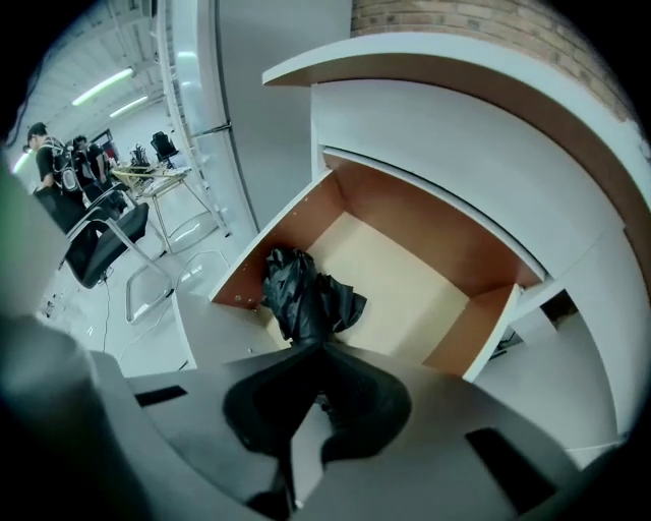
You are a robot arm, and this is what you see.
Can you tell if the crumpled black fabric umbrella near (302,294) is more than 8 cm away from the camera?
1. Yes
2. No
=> 1
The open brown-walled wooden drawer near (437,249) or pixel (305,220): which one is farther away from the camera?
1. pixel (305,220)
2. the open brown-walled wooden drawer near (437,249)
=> 1
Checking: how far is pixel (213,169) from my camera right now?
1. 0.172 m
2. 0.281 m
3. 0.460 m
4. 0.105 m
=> 3
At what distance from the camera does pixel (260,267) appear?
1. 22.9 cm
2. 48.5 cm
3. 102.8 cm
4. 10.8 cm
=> 1
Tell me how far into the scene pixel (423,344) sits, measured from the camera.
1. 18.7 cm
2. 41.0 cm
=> 1
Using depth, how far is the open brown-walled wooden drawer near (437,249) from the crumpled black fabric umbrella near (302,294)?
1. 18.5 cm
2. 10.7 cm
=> 1
